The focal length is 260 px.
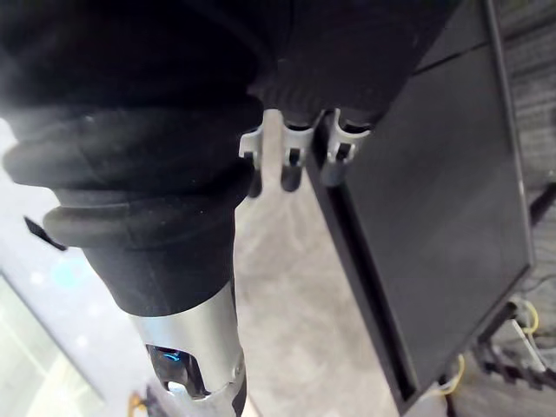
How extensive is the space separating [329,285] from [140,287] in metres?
0.261

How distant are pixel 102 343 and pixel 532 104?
3.647 ft

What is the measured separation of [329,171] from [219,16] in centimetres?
13.5

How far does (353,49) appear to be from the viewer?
6.6 centimetres

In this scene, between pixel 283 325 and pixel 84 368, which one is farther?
pixel 84 368

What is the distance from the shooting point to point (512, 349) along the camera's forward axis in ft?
2.725

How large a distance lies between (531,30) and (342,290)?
626mm

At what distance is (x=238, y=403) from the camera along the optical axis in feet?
0.320

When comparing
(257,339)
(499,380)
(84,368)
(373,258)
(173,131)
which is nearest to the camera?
(173,131)

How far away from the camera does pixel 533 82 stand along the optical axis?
527mm

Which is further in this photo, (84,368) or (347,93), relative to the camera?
(84,368)

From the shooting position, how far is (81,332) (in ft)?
2.078

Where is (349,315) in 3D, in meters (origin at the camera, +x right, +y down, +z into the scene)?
(0.092, 0.116, 0.318)

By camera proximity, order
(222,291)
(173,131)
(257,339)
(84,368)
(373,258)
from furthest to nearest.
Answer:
(84,368) > (373,258) > (257,339) > (222,291) > (173,131)

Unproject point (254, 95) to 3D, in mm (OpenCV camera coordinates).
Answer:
(-5, -31, 67)

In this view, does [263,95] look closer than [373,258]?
Yes

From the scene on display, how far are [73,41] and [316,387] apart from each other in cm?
35.6

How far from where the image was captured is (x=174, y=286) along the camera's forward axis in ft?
0.223

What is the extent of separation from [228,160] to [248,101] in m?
0.015

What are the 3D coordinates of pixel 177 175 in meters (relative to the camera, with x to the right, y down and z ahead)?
(-0.020, -0.009, 0.055)

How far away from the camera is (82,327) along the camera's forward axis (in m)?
0.634

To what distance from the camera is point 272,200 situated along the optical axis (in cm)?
26.4

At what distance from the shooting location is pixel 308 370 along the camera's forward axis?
0.299 meters
